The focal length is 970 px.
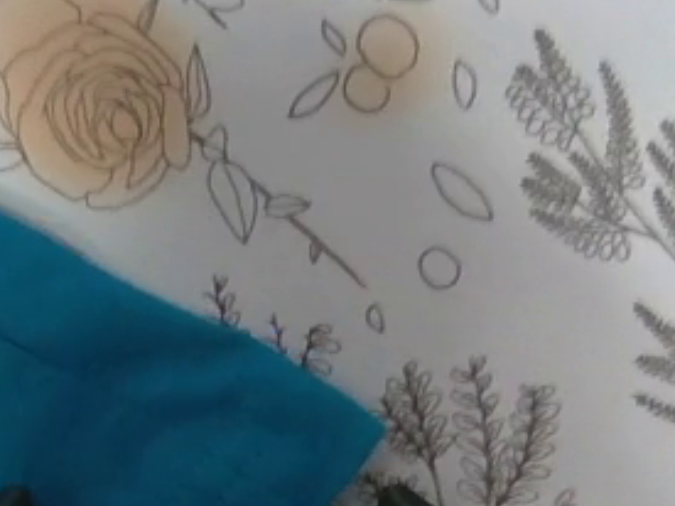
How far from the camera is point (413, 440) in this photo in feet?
0.491

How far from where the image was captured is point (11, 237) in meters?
0.140

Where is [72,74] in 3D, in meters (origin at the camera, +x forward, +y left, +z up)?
(0.139, 0.038, 0.025)

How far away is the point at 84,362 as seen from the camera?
14.3 cm

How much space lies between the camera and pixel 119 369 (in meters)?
0.144

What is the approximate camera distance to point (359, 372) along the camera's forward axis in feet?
0.484

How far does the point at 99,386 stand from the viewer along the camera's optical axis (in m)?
0.144

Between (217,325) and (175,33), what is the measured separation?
42mm

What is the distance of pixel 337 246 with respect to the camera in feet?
0.475

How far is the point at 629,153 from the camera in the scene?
14.6 centimetres

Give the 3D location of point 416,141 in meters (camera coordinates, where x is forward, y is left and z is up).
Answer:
(0.144, -0.011, 0.016)

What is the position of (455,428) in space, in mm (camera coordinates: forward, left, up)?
(150, -18, -27)

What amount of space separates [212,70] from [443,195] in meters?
0.038

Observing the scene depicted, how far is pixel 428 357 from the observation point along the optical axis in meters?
0.148

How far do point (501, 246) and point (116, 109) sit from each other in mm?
60

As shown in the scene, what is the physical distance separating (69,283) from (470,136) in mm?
62

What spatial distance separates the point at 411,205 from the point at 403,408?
3.1 cm
